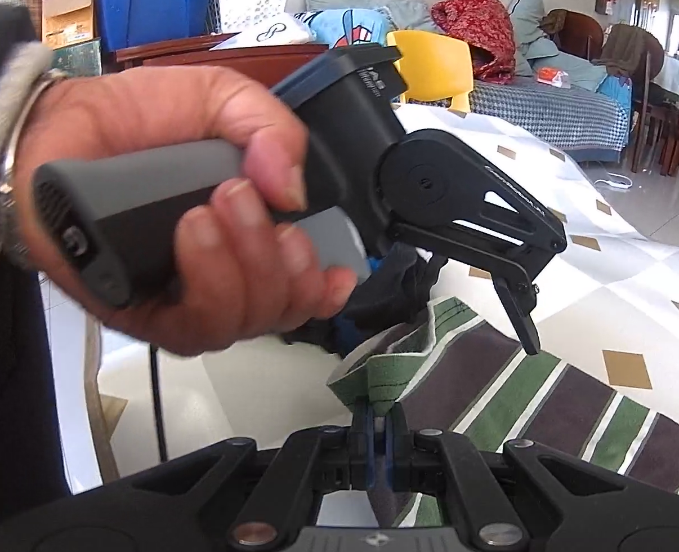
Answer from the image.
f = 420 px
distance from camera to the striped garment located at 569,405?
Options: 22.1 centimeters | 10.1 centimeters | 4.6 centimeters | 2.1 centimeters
22.1 centimeters
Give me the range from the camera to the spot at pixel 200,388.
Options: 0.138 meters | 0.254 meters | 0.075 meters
0.254 meters
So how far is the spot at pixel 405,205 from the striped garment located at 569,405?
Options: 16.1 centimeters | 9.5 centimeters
16.1 centimeters
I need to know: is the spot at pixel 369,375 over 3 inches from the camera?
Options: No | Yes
Yes
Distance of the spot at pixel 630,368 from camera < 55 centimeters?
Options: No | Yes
Yes
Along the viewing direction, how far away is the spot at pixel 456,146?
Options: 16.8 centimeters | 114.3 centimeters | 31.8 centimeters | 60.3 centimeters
16.8 centimeters
